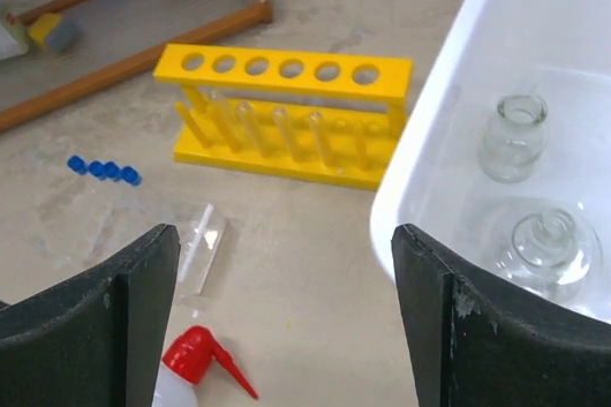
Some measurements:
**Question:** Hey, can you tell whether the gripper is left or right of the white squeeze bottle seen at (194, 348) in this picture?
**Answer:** Right.

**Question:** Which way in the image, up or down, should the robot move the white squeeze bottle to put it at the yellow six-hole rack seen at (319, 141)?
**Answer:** Up.

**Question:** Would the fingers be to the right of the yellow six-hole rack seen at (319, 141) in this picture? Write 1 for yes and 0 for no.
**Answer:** 0

